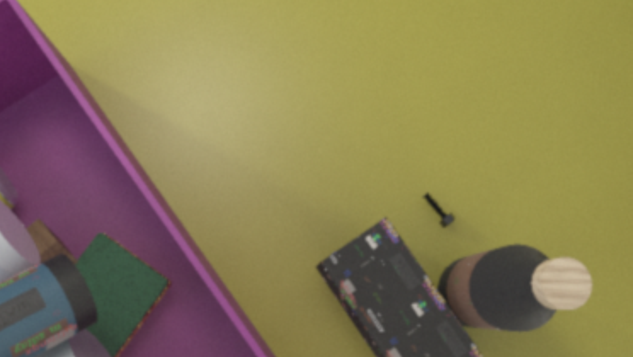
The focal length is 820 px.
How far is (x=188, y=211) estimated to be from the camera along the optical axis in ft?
2.30

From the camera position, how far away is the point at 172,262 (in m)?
0.69

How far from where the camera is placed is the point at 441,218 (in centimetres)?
71.1

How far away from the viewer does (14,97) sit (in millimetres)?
694

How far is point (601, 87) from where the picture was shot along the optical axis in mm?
737

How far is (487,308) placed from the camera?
1.829 ft
